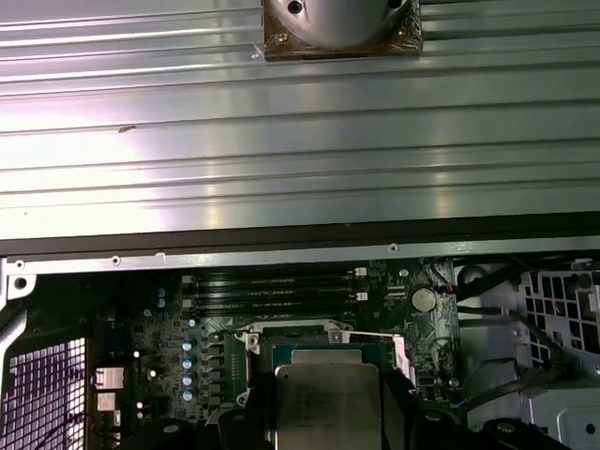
[request] Given pixel (70, 308) and pixel (249, 115), return the one closer to the camera. Return JSON.
[reply] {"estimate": "pixel (70, 308)"}
[request] Tell me how far into the scene pixel (527, 38) sits, measured from the camera. Report lengths in metres. Return JSON.
[reply] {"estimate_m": 0.371}
[request] Is pixel (247, 48) nearer than 0.23 m to the camera or not? Return JSON.
[reply] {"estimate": false}
[request] What's the distance to pixel (256, 261) from the camera position, in metres? Return JSON.
[reply] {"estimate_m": 0.183}
